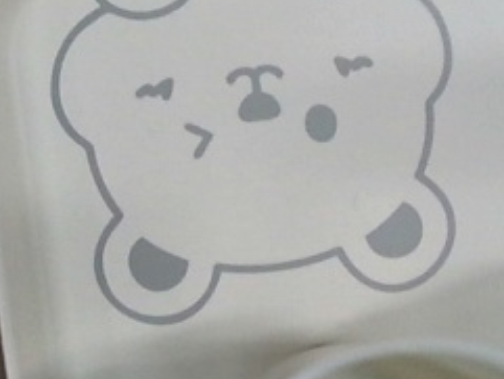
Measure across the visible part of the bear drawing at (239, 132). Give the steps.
True span ~ 9.2 cm
Endpoints: (87, 154), (439, 105)
Span in pixels = sqrt((439 - 87)**2 + (154 - 105)**2) = 355 px
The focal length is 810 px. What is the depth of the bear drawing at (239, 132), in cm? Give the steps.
Depth = focal length * true span / span in pixels = 810 * 9.2 / 355 = 21.0 cm
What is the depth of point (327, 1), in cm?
21.1
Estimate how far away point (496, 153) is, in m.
0.214
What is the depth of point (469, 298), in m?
0.214
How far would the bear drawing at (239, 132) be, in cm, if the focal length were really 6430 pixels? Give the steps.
Depth = focal length * true span / span in pixels = 6430 * 9.2 / 355 = 166.6 cm
